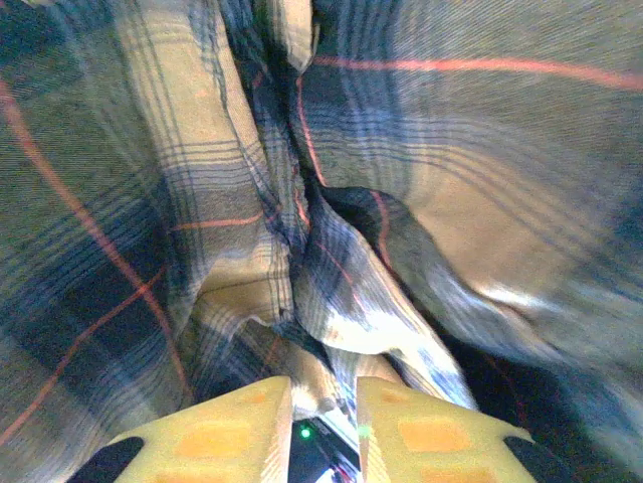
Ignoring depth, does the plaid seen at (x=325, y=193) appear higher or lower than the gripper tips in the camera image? Higher
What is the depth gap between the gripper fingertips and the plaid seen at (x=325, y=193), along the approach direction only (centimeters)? 9cm
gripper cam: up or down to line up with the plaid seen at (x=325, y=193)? Up
